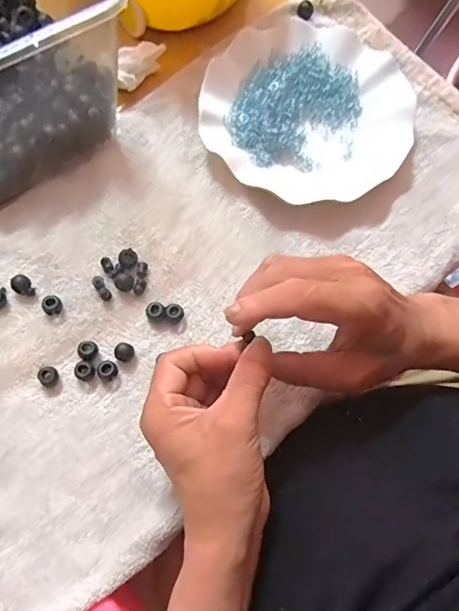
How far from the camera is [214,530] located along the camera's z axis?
26.3 centimetres

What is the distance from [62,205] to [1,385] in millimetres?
160

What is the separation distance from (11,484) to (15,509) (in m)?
0.018

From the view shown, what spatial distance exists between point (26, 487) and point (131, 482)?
7.8 centimetres

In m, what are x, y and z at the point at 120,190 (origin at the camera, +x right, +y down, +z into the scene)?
(-0.095, -0.097, 0.424)

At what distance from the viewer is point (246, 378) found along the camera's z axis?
287mm

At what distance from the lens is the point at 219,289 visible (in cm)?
40.0

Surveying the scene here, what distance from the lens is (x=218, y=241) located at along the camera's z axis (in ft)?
1.366

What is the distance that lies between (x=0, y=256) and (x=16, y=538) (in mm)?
224

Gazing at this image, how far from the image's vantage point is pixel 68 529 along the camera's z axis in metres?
0.319

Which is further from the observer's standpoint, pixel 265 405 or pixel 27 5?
pixel 27 5

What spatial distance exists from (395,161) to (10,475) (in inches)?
15.75

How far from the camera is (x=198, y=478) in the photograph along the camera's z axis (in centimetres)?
26.5

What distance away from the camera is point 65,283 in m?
0.390

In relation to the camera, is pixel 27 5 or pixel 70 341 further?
pixel 27 5

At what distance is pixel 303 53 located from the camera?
1.556 feet

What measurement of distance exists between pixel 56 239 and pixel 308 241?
0.697ft

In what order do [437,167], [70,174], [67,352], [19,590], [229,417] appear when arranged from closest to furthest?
1. [229,417]
2. [19,590]
3. [67,352]
4. [70,174]
5. [437,167]

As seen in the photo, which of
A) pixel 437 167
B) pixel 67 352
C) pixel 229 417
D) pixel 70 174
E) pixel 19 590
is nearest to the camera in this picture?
pixel 229 417

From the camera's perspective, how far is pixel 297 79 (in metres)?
0.462

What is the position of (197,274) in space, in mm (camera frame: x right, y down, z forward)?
(-28, -24, 404)

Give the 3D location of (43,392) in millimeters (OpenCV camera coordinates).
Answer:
(-144, 67, 355)
